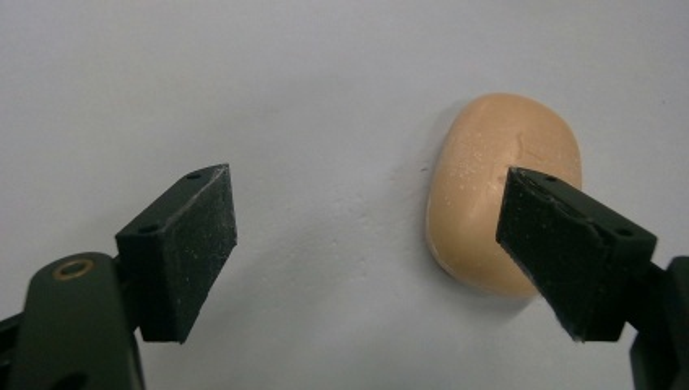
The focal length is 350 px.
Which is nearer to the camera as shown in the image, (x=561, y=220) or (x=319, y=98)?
(x=561, y=220)

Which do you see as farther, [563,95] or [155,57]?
[563,95]

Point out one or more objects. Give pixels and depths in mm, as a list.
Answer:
- soap [496, 171]: 131 mm

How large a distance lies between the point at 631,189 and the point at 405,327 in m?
0.135

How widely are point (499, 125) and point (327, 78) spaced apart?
0.083 metres

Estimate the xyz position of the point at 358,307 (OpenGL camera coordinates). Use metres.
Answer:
(0.005, -0.041, -0.129)

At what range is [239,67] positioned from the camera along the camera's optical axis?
0.169 m

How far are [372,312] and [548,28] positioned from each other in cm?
20.3

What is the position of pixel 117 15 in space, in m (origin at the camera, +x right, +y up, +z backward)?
(-0.111, 0.088, -0.172)

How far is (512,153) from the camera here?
0.442 ft

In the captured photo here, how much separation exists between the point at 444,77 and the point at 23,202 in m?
0.190

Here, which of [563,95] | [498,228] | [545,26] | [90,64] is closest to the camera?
[498,228]

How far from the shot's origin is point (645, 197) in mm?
170

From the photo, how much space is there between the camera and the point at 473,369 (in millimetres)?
125

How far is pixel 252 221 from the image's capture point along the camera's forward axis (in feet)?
0.451

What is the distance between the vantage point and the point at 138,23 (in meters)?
0.172

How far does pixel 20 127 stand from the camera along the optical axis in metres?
0.140

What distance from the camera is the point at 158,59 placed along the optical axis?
0.164 metres
